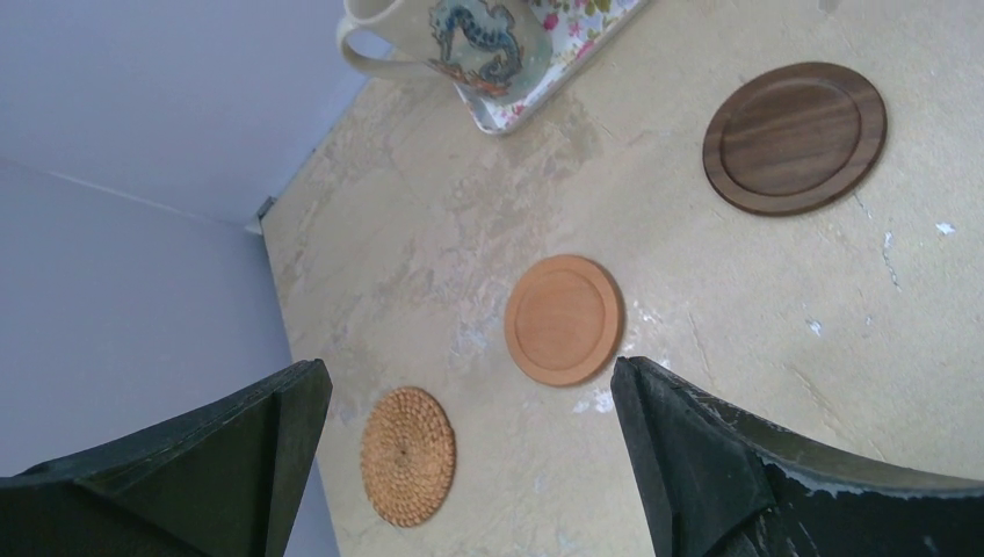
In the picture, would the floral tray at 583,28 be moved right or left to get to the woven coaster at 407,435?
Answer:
left
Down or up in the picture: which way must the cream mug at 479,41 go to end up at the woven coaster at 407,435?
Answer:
down
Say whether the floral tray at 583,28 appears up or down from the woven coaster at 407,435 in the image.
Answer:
up
